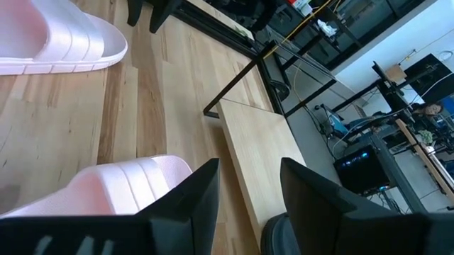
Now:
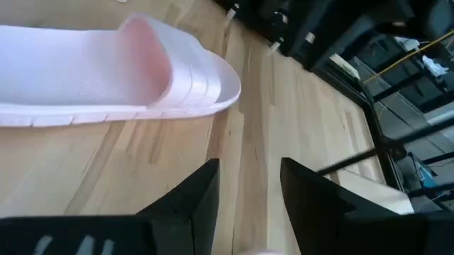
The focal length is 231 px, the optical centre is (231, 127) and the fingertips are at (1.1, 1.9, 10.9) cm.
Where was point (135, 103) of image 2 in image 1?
[20, 56]
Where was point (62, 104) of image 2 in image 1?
out of view
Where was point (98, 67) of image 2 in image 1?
out of view
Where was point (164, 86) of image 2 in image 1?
[43, 41]
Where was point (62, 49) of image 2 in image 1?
out of view
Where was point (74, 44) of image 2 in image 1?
out of view
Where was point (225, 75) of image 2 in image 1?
[110, 35]
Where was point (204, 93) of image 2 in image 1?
[87, 47]
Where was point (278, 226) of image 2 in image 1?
[176, 145]
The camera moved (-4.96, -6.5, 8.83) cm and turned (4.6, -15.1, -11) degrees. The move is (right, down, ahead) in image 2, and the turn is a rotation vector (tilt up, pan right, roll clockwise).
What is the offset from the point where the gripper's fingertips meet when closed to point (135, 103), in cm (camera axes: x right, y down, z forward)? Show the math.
Match in image 1: (20, 56)
Lens distortion: small
Corrected for the turn = (20, 56) rotated by (-4.6, 15.1, 11) degrees = (126, 59)
Parallax in y = 59 − 103 = -44 px
Pixels from centre = 59 − 127 = -68 px
Depth = (focal length × move down − pixels from centre × move ahead) / parallax = (231 × (-6.5) − (-68) × 8.83) / (-44) = (-1501.5 − (-600.44)) / (-44) = -901.06 / (-44) = 20.5 cm
Right of the camera = (x − centre x) × depth / focal length = (135 − 231) × 20.5 / 231 = -8.5 cm
Down from the camera = (y − centre y) × depth / focal length = (103 − 127) × 20.5 / 231 = -2.1 cm
From the fingertips = (right, down, depth) − fingertips = (-8.5, -2.1, 20.5) − (1.1, 1.9, 10.9) = (-9.6, -4.0, 9.6) cm
Between the fingers? no
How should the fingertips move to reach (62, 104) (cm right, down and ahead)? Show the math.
Match in image 1: out of view, so can't triangulate
Depth ≈ 17.2 cm
Right of the camera ≈ -12.8 cm
Down from the camera ≈ -1.8 cm
From the fingertips = (right, down, depth) − fingertips = (-12.8, -1.8, 17.2) − (1.1, 1.9, 10.9) = (-13.9, -3.7, 6.3) cm
Between the fingers? no
